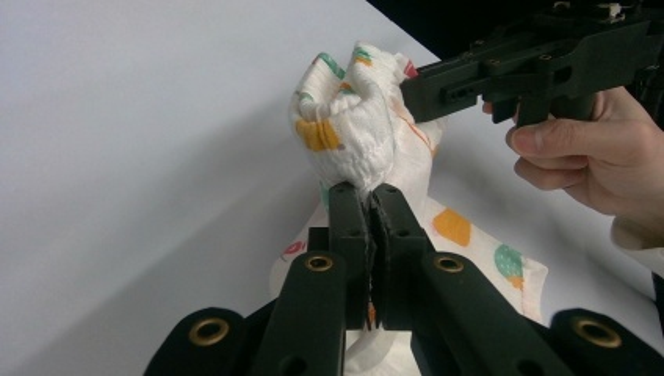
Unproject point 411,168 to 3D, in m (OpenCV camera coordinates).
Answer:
(0.034, -0.008, 0.143)

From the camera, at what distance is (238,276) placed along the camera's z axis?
0.154 meters

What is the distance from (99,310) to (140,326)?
1.6 centimetres

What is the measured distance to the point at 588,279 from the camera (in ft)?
0.888

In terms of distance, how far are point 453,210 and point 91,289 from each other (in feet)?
0.709

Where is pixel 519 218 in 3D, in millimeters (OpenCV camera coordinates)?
(156, 26, 278)

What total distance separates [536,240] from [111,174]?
29.5 centimetres

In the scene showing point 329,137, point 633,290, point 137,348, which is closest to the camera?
point 329,137

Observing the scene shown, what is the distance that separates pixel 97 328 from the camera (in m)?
0.122

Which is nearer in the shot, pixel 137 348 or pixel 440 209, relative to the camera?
pixel 137 348

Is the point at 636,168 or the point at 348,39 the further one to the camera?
the point at 348,39

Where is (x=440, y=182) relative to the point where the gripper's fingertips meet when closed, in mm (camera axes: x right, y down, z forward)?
(75, -10, 149)

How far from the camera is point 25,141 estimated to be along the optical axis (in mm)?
151

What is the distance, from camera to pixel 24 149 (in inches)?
5.84

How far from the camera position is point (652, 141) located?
0.182 meters

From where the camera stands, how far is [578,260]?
0.280 metres

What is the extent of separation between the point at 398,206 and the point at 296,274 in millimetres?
37

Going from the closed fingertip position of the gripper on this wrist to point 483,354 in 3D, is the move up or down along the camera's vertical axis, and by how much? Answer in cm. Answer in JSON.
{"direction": "down", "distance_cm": 1.7}

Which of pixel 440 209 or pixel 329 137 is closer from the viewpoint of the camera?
pixel 329 137

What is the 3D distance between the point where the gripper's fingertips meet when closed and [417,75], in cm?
9.0

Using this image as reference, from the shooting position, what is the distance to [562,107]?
194mm

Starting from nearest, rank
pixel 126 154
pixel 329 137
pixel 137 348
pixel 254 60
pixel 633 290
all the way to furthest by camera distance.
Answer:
1. pixel 329 137
2. pixel 137 348
3. pixel 126 154
4. pixel 254 60
5. pixel 633 290

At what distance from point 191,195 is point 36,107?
0.277 feet

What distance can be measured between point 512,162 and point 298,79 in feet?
0.733

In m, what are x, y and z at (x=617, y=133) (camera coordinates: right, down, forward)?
(0.155, -0.029, 0.181)

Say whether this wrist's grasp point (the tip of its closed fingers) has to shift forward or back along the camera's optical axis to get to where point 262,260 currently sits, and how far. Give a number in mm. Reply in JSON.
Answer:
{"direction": "forward", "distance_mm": 50}

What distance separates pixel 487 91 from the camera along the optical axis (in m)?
0.172
